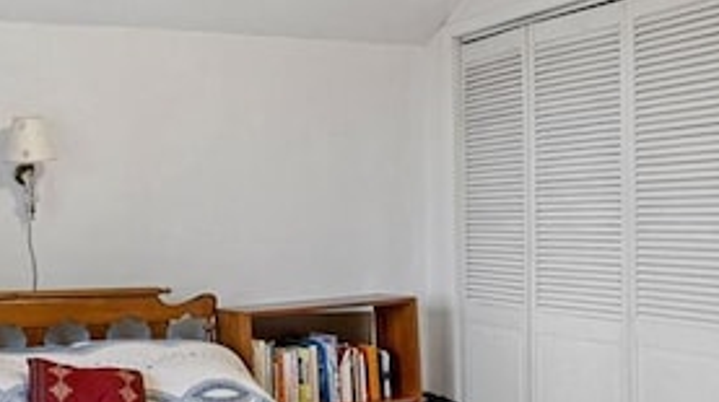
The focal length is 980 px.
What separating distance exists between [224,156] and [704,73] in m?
1.81

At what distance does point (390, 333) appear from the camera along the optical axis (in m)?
4.18

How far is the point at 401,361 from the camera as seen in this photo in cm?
411

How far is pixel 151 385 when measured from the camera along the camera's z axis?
3255 mm

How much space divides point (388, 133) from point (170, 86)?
1.06 metres

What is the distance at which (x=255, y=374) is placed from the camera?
147 inches

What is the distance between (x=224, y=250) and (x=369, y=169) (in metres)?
0.79

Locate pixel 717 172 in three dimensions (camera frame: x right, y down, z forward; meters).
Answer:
(1.13, -0.09, 3.39)

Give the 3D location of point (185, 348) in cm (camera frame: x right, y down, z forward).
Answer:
(-62, 53, 347)

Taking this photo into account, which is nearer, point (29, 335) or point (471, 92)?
point (29, 335)

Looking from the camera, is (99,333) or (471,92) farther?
(471,92)

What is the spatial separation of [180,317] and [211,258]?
35cm

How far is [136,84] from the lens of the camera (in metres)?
3.88

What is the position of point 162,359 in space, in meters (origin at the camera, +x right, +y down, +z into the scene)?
(-0.69, 0.55, 3.38)

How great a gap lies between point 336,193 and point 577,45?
1176 millimetres

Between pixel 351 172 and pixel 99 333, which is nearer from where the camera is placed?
pixel 99 333

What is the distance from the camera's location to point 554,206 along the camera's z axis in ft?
13.0

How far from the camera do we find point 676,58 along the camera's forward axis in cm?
351

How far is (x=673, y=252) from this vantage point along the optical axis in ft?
11.6

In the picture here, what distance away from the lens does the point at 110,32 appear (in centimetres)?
382

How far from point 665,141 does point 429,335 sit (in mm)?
1457
